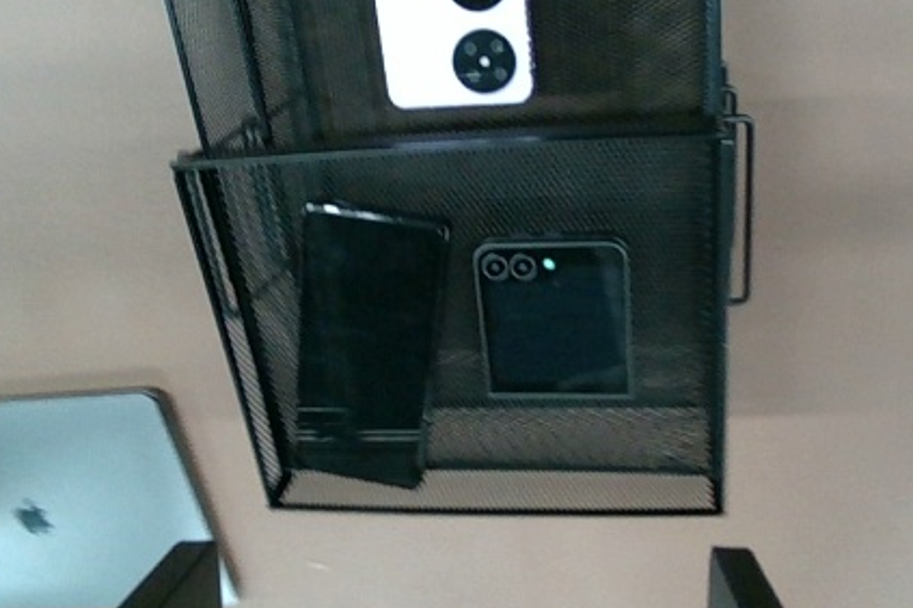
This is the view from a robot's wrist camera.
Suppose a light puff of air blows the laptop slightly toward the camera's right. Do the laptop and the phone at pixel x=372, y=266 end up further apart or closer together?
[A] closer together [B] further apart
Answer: [A] closer together
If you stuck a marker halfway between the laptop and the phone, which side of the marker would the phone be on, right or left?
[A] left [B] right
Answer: [B] right
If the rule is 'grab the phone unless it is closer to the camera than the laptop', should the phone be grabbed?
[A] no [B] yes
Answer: [A] no
